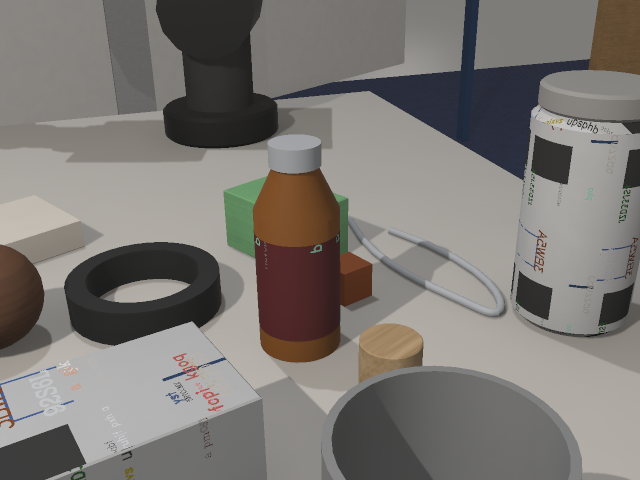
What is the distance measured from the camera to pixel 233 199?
55.0cm

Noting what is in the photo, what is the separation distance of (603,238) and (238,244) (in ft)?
0.903

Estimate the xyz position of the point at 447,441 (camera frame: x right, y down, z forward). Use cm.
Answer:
(4.4, 6.9, 24.3)

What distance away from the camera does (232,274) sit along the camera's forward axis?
0.532 metres

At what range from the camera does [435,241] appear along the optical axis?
578 millimetres

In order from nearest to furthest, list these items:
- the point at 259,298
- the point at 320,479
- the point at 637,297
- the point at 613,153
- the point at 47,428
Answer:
the point at 47,428, the point at 320,479, the point at 613,153, the point at 259,298, the point at 637,297

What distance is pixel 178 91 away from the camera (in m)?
4.139

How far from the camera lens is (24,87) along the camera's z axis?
3.458 metres

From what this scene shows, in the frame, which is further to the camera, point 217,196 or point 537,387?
point 217,196

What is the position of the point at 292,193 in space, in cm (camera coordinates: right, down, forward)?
(-1.5, -2.5, 38.9)

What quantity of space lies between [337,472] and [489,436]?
68 mm

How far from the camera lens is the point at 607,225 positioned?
0.409 meters

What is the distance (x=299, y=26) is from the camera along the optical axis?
15.469 feet

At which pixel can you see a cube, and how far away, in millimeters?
[354, 279], 483 millimeters

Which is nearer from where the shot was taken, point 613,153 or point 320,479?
point 320,479

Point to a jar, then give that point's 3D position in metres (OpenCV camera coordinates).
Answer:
(580, 204), at (0.149, -0.020, 0.407)

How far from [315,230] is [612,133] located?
0.557 ft

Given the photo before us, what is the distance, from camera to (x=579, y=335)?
1.458ft

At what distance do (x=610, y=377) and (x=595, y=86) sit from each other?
166 millimetres
